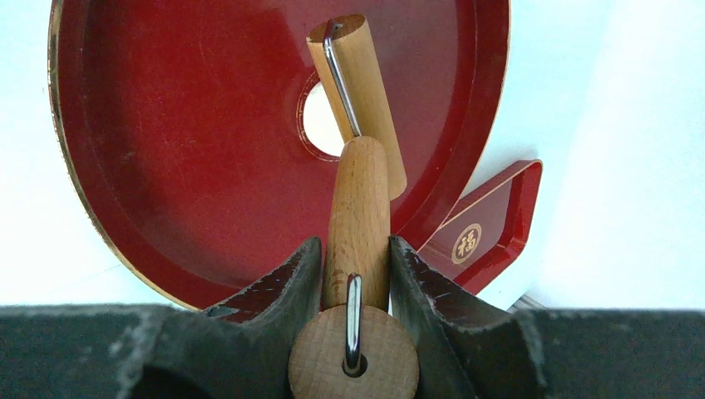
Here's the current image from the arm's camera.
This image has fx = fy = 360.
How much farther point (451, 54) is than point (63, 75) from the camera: 15.3 centimeters.
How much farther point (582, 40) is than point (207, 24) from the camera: 24.0 centimeters.
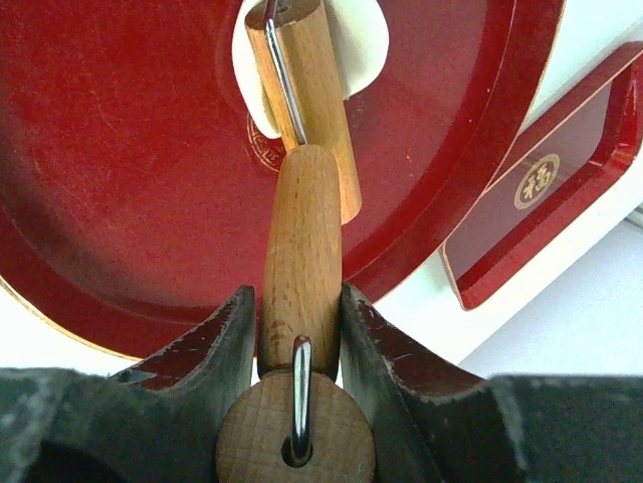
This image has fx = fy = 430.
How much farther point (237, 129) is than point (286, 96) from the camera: 3.4 centimeters.
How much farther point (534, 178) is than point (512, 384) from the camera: 35.3 centimeters.
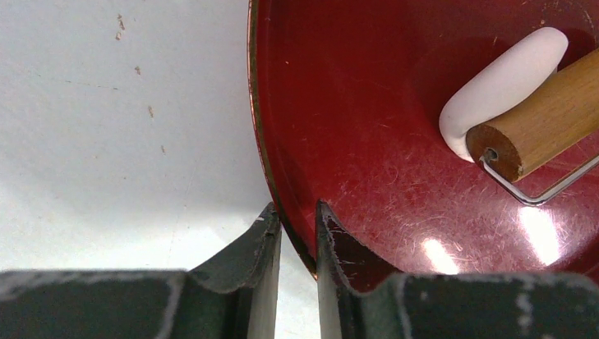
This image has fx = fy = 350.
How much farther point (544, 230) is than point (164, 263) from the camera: 5.7 centimeters.
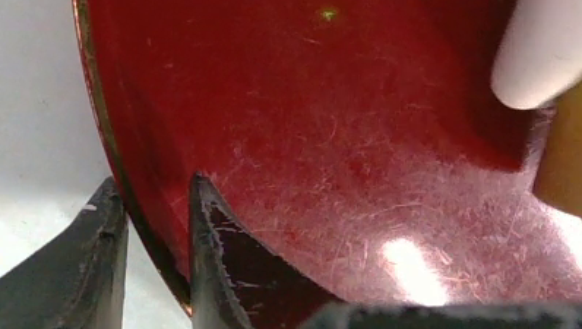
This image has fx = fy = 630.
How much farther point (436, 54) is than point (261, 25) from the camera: 2.6 centimeters.
